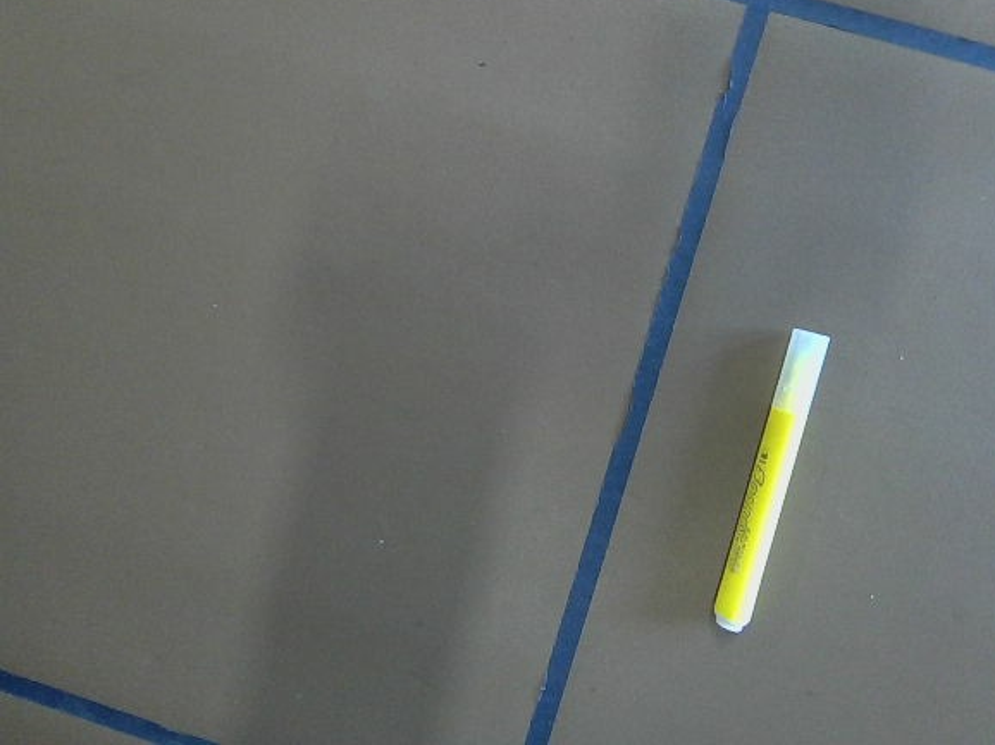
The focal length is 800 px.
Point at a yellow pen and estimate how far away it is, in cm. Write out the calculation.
Position in the image: (772, 477)
Opposite edges: (726, 630), (810, 332)
Apparent span = √((810 - 726)² + (630 - 332)²) = 310 px
Physical span ≈ 13.2 cm
Distance from the camera = focal length × physical span / apparent span = 800 × 13.2 / 310 = 34.1 cm
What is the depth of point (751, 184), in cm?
34.6
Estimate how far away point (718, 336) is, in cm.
34.9
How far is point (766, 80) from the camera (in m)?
0.34
